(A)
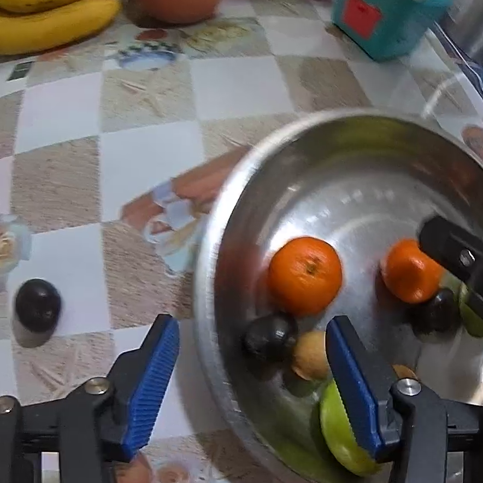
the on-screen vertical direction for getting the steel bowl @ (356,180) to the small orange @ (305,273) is down
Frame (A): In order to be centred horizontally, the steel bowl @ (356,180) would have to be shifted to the left.
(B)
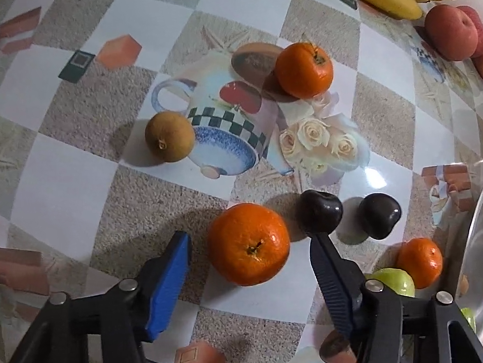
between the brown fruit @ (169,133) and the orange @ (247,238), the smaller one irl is the brown fruit.
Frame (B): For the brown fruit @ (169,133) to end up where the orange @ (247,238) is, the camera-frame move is 3.7 cm to the right, 4.7 cm down and 1.1 cm back.
